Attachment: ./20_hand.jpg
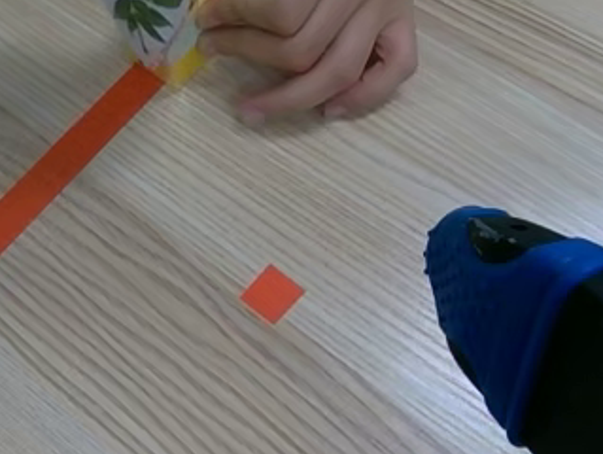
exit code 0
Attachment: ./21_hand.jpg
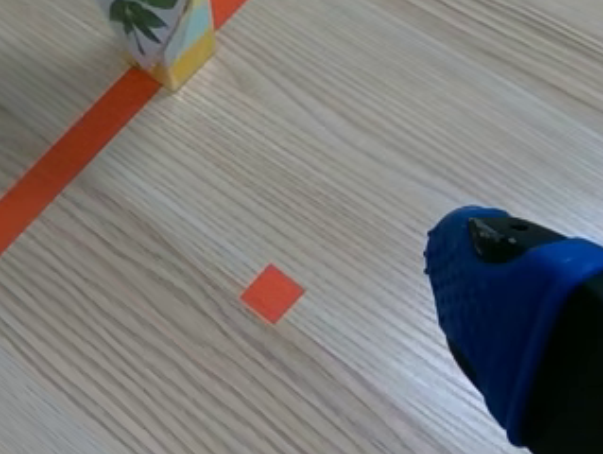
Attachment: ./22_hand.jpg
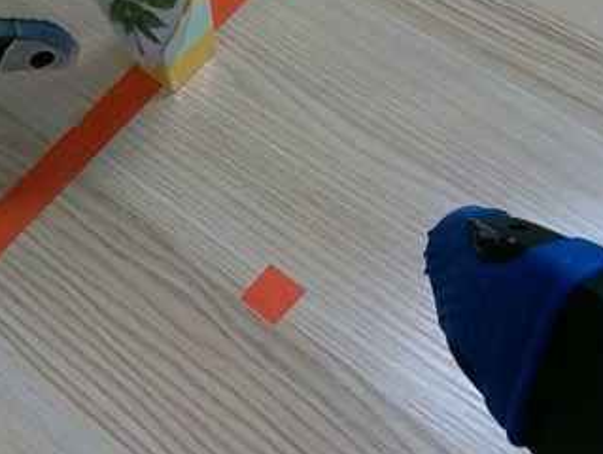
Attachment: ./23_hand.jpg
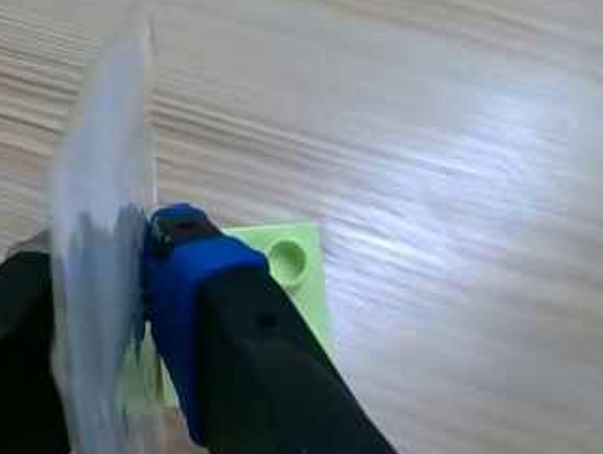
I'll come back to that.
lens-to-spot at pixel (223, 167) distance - 23.6 cm.
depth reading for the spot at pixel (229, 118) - 24.2 cm.
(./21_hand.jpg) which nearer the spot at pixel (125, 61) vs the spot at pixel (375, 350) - The spot at pixel (375, 350).
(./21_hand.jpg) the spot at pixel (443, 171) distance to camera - 34.3 cm.
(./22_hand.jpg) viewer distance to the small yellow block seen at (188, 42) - 33.5 cm.
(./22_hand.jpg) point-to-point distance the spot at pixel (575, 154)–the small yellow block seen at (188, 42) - 18.3 cm.
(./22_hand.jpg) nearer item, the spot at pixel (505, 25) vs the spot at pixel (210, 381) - The spot at pixel (210, 381).
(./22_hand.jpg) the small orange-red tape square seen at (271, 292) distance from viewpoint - 31.9 cm.
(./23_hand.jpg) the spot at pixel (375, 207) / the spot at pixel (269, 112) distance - 4.6 cm.
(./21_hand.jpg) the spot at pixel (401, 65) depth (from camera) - 36.4 cm.
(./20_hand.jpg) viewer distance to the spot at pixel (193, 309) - 31.4 cm.
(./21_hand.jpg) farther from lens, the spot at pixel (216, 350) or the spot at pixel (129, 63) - The spot at pixel (129, 63).
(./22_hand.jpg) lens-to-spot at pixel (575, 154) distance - 34.8 cm.
